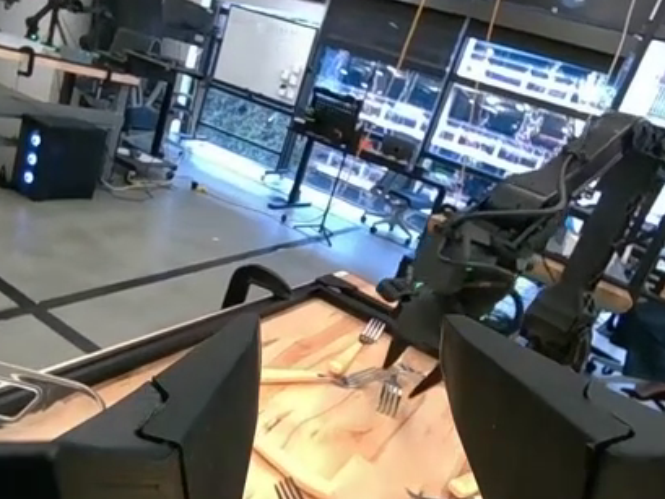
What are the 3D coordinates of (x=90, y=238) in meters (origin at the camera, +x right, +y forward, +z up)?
(-1.368, 2.886, 0.064)

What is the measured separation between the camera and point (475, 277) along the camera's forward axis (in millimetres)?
538

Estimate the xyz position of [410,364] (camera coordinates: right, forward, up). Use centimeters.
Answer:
(11.0, 76.3, -16.5)

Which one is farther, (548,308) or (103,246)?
(103,246)

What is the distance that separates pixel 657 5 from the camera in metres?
4.050

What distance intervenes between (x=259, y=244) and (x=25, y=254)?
5.158 feet

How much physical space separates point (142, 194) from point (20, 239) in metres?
1.415

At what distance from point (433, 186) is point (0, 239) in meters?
3.212

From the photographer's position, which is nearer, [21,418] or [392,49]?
[21,418]

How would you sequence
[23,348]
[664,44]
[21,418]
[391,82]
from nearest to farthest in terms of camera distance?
[21,418], [23,348], [664,44], [391,82]

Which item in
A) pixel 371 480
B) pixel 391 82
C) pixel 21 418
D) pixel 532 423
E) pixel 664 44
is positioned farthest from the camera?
pixel 391 82

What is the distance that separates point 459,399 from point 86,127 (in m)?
3.582

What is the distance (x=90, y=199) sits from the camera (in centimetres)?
346.5

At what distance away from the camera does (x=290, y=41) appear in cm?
494.8

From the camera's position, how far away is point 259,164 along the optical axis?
16.691 ft

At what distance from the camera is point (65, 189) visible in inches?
128.30

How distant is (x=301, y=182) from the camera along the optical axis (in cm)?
490.9

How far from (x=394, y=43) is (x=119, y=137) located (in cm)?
253.3

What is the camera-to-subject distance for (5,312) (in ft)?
6.422

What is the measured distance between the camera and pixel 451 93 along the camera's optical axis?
4.552m

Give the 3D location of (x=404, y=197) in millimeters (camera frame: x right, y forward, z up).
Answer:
(613, 4624, 453)

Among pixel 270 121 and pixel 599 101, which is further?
pixel 270 121

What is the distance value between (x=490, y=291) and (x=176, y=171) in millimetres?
4362
